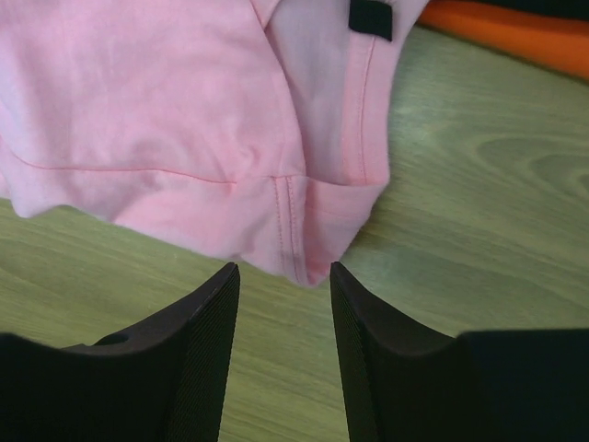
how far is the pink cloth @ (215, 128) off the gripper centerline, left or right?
Roughly 34 mm left.

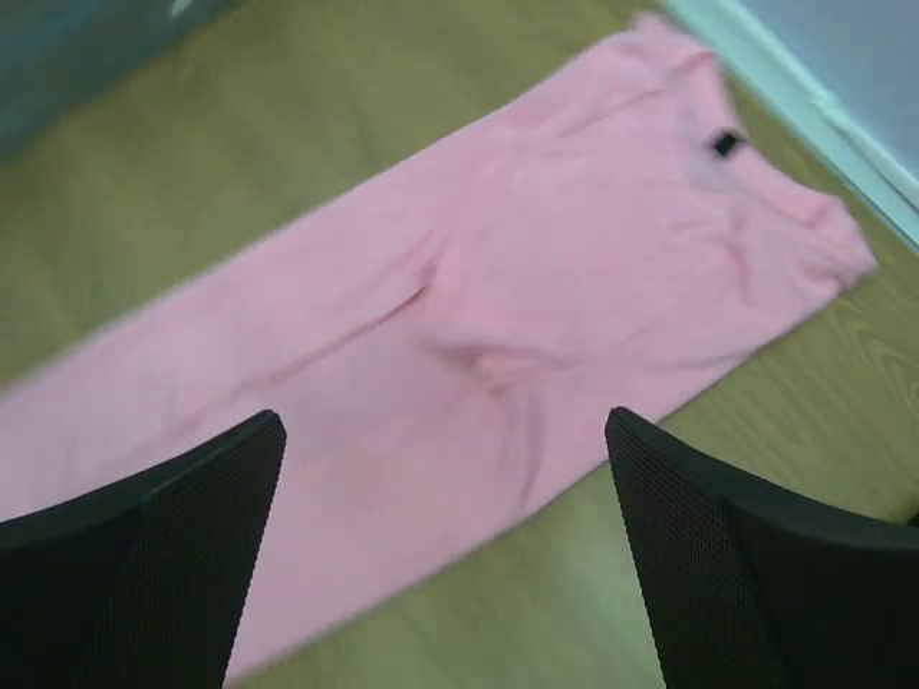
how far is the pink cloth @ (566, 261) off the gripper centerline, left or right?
Roughly 73 mm right.

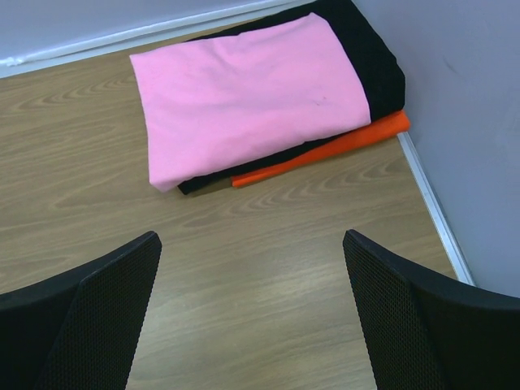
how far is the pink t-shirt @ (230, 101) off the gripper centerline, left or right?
Roughly 29 mm left.

